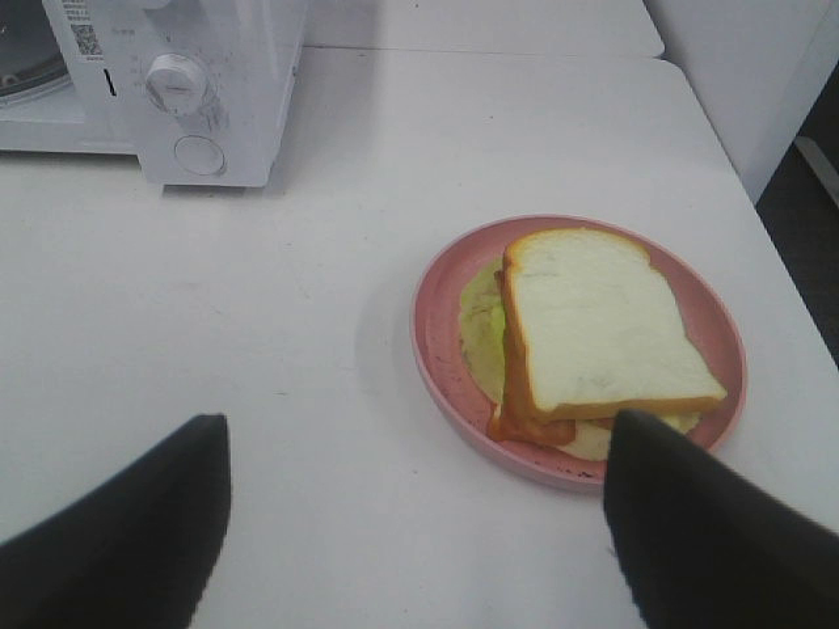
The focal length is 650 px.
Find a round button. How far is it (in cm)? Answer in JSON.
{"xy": [199, 153], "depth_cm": 49.0}
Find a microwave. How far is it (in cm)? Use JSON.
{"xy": [176, 84], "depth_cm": 42.8}
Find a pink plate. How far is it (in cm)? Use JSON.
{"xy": [435, 330], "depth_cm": 43.2}
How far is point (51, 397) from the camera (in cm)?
40.1
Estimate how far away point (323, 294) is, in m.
0.465
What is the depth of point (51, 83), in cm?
49.7
